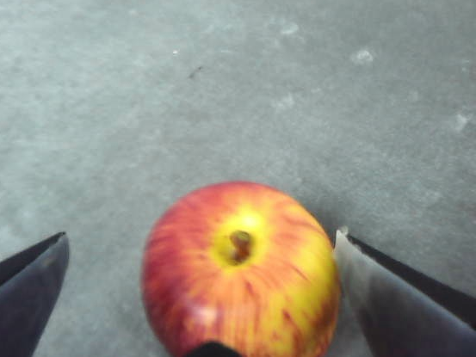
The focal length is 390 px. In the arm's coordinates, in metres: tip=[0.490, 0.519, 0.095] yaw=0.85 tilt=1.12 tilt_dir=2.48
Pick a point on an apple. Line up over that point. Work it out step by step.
Apple: at (238, 277)
Where the gripper would land: (207, 243)
Error right in the picture ≈ 0.010 m
Error up in the picture ≈ -0.016 m
Picture right, in the arm's axes = (cos(yaw), sin(yaw)) = (cos(0.85), sin(0.85)) = (0.660, 0.751)
Picture up, in the arm's axes = (-sin(yaw), cos(yaw)) = (-0.751, 0.660)
Move = error right × picture right + error up × picture up = 0.010 × (0.660, 0.751) + (-0.016) × (-0.751, 0.660) = (0.019, -0.003) m
Target = tip + move = (0.490, 0.519) + (0.019, -0.003) = (0.509, 0.516) m
Length of the move = √(0.019² + (-0.003)²) = 0.019 m
Lined up before the move (within 0.02 m)? 0.019 < 0.02, so yes
